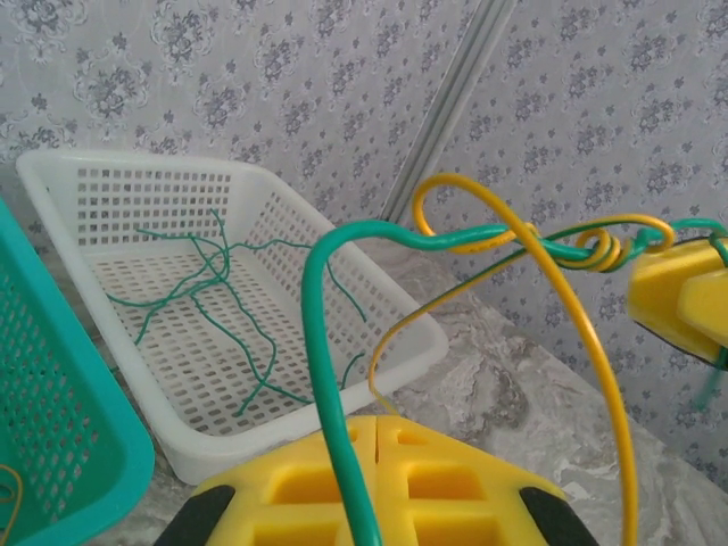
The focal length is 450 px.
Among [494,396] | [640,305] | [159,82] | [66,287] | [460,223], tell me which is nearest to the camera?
[640,305]

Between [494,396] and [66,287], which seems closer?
[66,287]

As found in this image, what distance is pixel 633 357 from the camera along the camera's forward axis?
682 millimetres

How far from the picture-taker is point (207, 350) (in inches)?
16.26

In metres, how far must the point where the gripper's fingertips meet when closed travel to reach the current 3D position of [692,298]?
0.141

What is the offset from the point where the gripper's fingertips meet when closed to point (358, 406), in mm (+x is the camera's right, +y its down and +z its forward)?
(-9, 55, 210)

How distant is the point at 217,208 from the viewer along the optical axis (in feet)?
1.774

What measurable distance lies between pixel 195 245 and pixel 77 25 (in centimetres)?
23.9

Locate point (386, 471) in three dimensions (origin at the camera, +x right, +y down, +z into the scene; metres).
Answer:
(0.003, 0.030, 0.068)

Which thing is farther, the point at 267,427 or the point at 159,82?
the point at 159,82

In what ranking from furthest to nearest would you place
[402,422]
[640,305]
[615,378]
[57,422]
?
[615,378], [57,422], [640,305], [402,422]

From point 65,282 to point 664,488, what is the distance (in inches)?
27.31

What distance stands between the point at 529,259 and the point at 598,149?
0.202 meters

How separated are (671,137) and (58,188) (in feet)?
2.429

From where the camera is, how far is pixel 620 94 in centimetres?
64.0

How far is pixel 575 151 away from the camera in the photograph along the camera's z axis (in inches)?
27.23

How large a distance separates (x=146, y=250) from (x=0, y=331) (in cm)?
20.7

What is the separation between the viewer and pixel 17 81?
364mm

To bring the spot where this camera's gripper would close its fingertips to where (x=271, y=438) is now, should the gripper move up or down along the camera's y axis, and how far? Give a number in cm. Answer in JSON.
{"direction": "down", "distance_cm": 5.9}

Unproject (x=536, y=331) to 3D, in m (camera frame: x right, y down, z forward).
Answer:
(0.289, 0.100, 0.772)

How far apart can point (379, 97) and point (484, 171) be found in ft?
0.764

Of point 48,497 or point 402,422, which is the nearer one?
point 402,422

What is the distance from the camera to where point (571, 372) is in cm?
66.6

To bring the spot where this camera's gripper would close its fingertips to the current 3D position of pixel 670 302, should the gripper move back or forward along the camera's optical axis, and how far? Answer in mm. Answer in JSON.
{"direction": "forward", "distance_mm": 93}

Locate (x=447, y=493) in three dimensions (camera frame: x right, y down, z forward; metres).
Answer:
(0.013, 0.036, 0.072)

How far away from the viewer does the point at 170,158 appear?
47.9 cm

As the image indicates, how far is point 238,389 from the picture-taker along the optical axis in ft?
1.284
